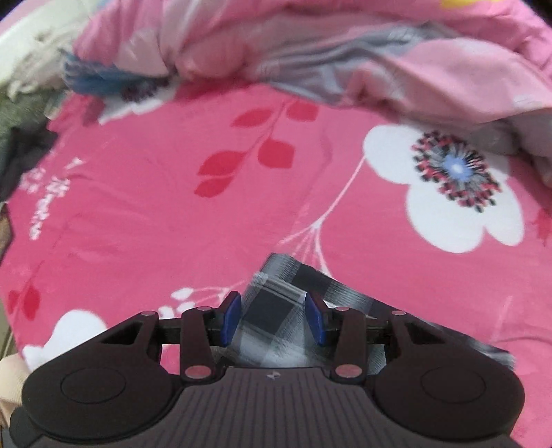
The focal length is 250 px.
the point at x=213, y=336 or the crumpled quilt @ x=310, y=51 farther away: crumpled quilt @ x=310, y=51
camera-nearest of the point at x=282, y=298 and the point at x=263, y=361: point at x=263, y=361
depth offset the point at x=186, y=58 relative to the point at x=438, y=192 (cm): 8
the point at x=477, y=236 range from camera (cm): 21
the point at x=387, y=146 camera distance (cm): 28
